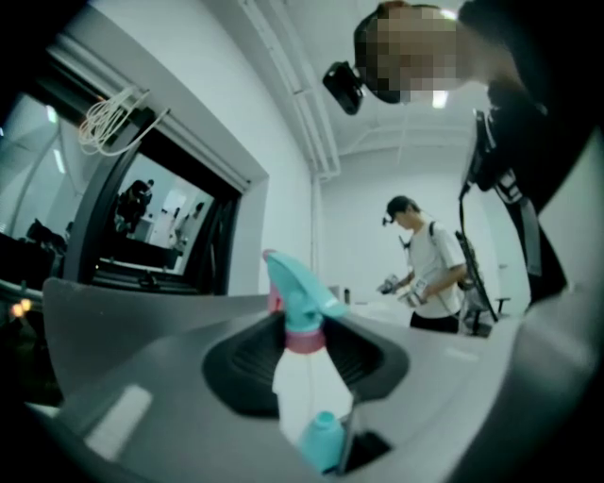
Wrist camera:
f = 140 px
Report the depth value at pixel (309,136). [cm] 156.6cm
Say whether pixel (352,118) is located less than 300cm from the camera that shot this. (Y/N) Y
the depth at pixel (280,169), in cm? 112.4cm
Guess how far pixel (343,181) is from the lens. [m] 2.320m
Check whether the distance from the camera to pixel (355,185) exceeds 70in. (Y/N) Y
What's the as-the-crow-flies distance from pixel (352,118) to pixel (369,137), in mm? 493mm
